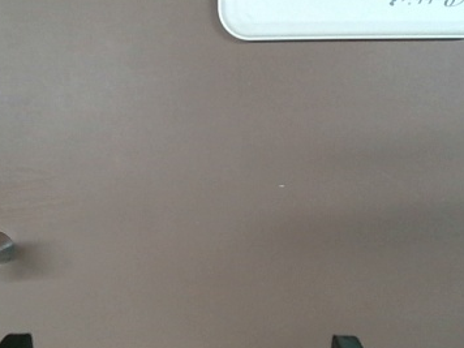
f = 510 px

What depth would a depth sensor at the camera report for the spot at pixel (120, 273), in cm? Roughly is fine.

about 59 centimetres

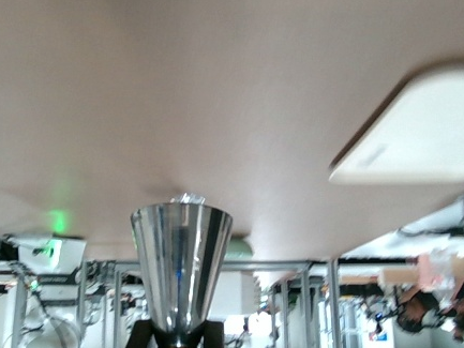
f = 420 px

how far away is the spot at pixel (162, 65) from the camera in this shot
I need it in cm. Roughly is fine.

about 35 centimetres

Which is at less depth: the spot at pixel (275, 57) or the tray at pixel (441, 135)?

the spot at pixel (275, 57)

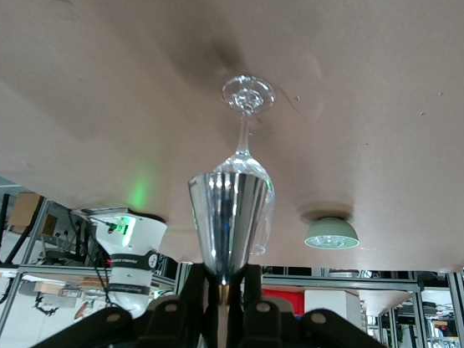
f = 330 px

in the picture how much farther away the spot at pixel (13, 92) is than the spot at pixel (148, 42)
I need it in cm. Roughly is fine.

about 10 centimetres

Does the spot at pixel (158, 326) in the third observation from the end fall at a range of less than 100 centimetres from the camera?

yes

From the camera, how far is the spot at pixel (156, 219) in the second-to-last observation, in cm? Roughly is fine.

about 15 centimetres

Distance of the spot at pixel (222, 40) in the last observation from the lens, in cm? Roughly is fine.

about 34 centimetres

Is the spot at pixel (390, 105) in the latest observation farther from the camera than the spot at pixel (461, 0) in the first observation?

no

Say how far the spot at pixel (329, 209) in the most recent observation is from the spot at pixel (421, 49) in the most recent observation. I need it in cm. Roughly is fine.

about 49 centimetres

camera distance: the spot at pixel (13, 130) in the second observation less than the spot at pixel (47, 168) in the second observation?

yes

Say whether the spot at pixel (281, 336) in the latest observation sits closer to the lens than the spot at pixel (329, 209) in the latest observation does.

yes

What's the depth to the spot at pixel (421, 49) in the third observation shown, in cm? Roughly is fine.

about 32 centimetres

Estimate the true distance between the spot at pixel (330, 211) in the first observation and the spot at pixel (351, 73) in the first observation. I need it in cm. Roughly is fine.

about 16 centimetres

